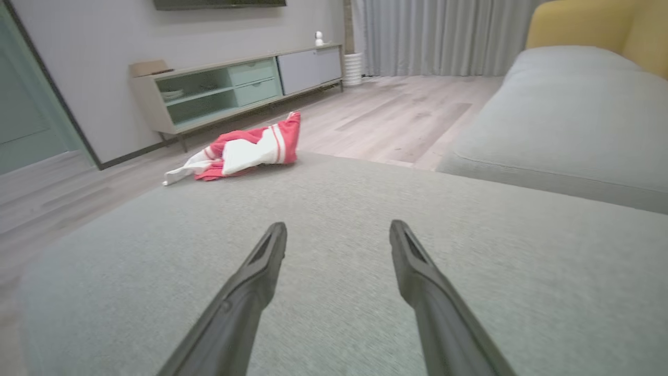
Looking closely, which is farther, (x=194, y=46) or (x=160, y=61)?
(x=194, y=46)

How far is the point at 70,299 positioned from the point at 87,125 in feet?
6.624

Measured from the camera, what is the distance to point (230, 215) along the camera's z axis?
1.108ft

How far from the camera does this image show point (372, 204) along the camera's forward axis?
313 mm

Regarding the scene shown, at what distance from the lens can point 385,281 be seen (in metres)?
0.216

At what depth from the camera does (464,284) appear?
0.662 feet

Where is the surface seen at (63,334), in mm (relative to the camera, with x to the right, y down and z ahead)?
(-268, 124, 240)

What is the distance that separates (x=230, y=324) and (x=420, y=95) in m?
2.773

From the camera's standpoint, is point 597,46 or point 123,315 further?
point 597,46

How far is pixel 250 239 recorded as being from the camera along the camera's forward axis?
0.290 metres

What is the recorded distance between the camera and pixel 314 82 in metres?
2.601

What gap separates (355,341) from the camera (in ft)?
0.589

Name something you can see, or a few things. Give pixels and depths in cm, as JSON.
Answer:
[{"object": "low cabinet", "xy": [235, 86], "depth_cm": 198.0}, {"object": "garment", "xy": [245, 149], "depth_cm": 44.2}]

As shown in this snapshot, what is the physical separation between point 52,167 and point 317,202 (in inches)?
111.56

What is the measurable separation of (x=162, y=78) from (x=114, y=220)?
5.323 ft

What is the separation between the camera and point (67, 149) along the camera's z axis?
2296mm

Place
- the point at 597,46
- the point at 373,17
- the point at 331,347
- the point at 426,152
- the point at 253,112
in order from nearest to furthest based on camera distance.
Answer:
the point at 331,347
the point at 426,152
the point at 597,46
the point at 253,112
the point at 373,17

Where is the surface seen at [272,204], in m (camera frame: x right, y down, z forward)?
(-0.083, -0.006, 0.347)
